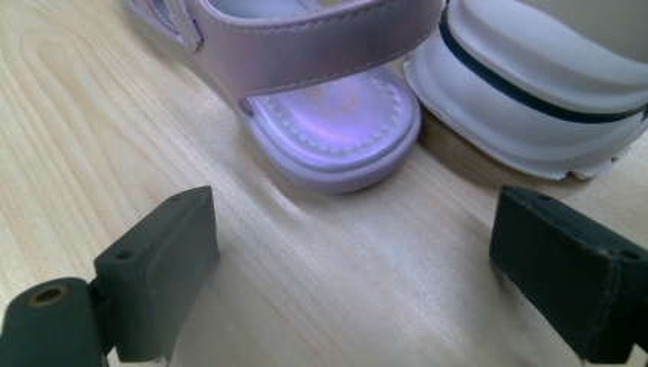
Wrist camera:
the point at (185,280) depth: 74 millimetres
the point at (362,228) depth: 105 millimetres
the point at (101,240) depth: 104 millimetres
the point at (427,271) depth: 98 millimetres
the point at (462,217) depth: 106 millimetres
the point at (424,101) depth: 112 millimetres
